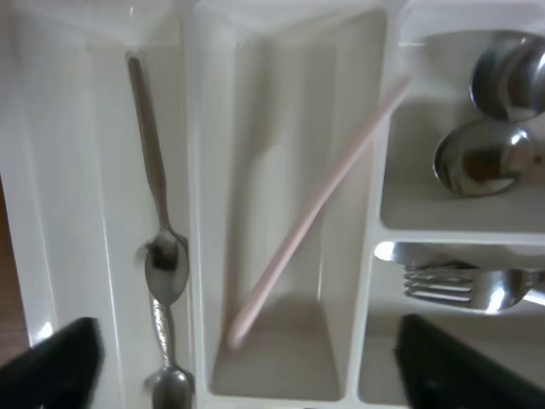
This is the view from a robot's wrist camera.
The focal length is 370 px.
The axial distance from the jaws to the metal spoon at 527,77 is 12.3 centimetres.
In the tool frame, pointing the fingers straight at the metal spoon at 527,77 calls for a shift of 13.9 centimetres right and 4.9 centimetres up.
